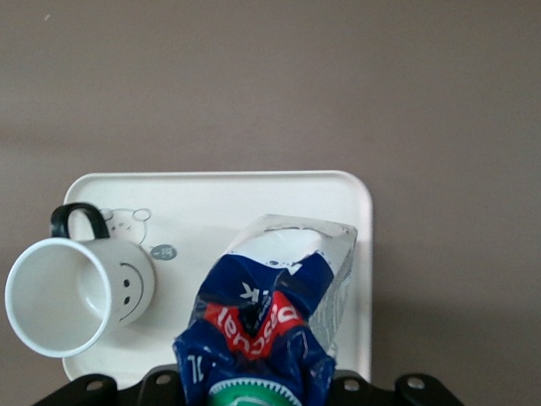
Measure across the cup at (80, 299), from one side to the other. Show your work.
Actual span ≈ 8.8 cm
Opposite edges: (80, 241), (80, 352)
Apparent span = 352 - 241 = 111 px
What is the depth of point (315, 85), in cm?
36.9
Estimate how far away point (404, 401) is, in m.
0.10
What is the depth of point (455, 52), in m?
0.35
